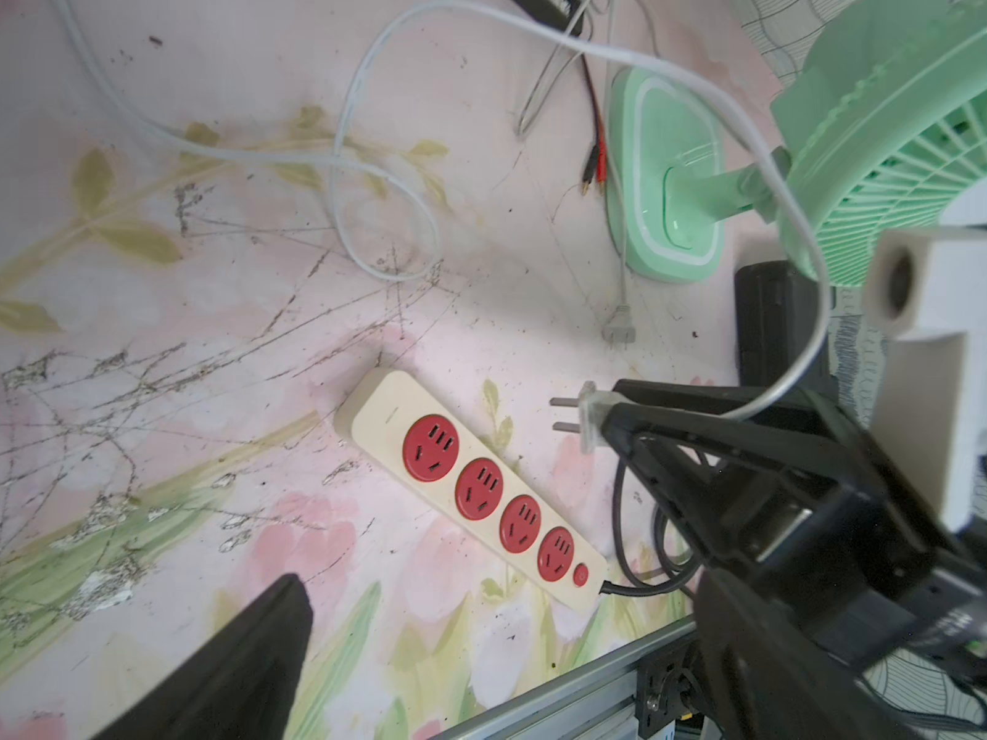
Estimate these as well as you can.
Query: To tow the green fan further from the centre of the photo, which side of it should the rope be tied to, left or right?
Result: right
Query: If y grows downward from the top of the photo, does the green fan have a smaller y than the power strip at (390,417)?
Result: yes
Query: If one sentence says the green fan is not left of centre and another says the green fan is not right of centre, which sentence is correct, the second or the first?
Result: the first
Query: To grab the power strip, should the operator jog the gripper to the left or right, as seen in the camera image?
Result: left
Query: If the camera image were accidentally flipped horizontally twice, which side of the gripper would the power strip be on, left or right?
Result: left
